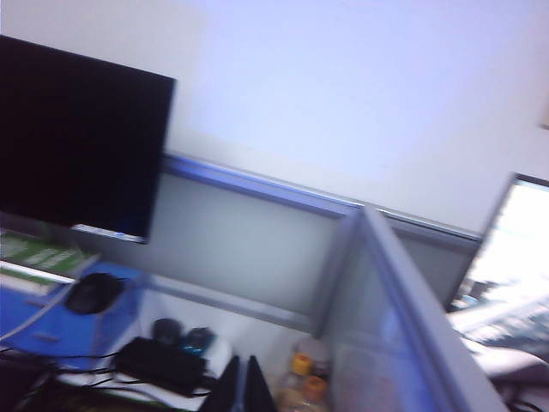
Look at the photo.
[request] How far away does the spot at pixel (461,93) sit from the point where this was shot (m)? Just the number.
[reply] 0.737
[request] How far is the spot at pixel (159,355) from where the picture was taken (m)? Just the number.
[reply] 0.737
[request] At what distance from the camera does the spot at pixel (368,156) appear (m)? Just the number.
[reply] 0.787
